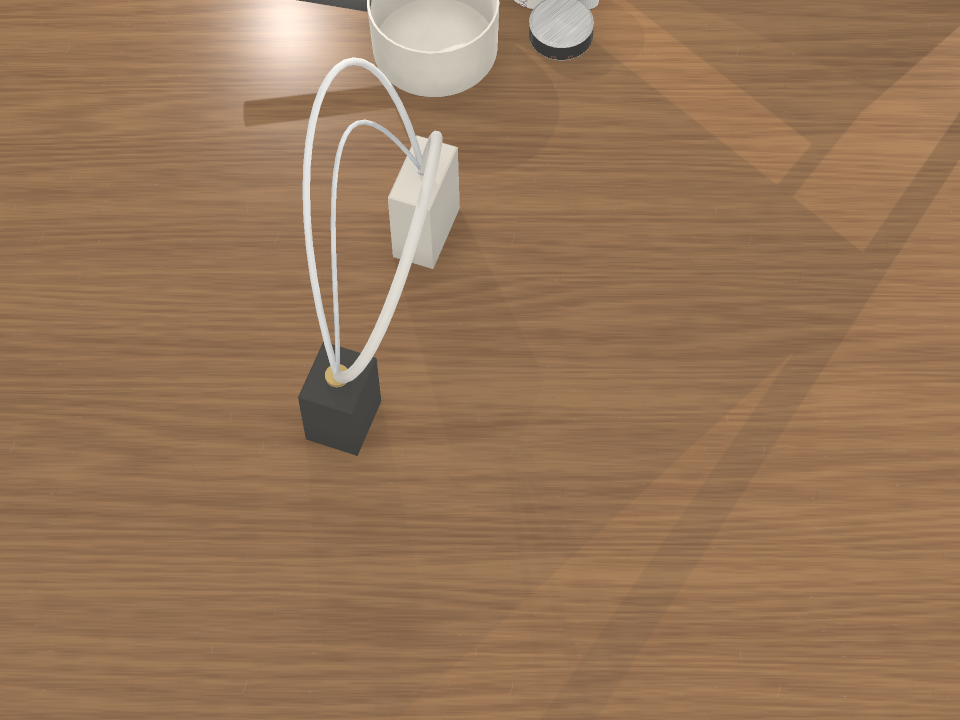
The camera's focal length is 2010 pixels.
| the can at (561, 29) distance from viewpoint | 2.6 meters |
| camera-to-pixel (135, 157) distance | 2.6 meters |
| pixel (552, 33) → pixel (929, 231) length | 0.5 meters |
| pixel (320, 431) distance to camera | 2.3 meters |
